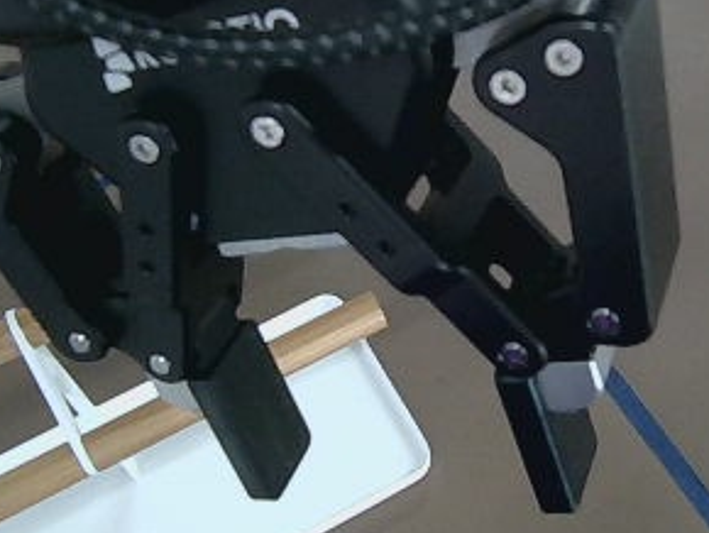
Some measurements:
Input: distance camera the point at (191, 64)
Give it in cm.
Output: Roughly 18.0 cm.
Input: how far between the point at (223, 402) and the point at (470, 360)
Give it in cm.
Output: approx 30.5 cm
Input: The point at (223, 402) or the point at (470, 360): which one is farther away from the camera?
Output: That would be the point at (470, 360).
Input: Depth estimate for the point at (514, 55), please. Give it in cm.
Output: The camera is 16.7 cm from the point at (514, 55).
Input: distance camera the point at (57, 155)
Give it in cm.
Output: I'd say 21.9 cm.
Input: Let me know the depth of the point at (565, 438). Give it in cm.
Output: The depth is 21.6 cm.
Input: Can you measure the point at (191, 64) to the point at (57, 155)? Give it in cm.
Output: That's roughly 5.1 cm.
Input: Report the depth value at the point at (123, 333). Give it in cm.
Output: 23.1 cm, roughly.
